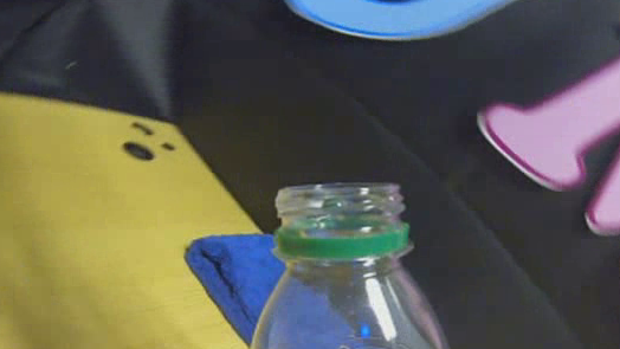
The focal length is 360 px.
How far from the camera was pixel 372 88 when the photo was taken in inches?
16.67

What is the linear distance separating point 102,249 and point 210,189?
9.22 inches

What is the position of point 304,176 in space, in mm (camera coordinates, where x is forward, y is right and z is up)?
(486, -7, -3)

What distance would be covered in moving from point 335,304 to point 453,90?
34.8cm

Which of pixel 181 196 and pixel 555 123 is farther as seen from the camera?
pixel 181 196

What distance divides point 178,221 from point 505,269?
367mm

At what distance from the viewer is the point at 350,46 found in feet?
1.450

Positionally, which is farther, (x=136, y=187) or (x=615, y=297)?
(x=136, y=187)

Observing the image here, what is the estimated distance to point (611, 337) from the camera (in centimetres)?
23.6

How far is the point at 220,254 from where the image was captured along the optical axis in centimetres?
36.9

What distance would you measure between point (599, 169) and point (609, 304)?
161 millimetres

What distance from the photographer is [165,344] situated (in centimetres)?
24.2

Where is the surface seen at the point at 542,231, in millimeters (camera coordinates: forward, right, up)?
(302, 231, -48)

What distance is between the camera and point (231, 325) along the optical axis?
12.60 inches

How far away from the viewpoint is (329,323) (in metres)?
0.084

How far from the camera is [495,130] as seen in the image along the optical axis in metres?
0.334

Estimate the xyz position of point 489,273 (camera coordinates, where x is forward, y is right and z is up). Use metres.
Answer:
(0.334, 0.191, -0.111)

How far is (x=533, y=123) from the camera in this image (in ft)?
1.013

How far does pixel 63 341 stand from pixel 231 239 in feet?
0.766

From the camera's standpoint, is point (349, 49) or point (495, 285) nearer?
point (495, 285)

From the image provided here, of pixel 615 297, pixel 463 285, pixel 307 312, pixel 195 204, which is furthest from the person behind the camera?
pixel 195 204

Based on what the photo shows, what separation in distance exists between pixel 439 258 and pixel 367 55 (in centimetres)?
29.8

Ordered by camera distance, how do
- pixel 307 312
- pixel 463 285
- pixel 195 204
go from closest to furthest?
pixel 307 312 → pixel 463 285 → pixel 195 204
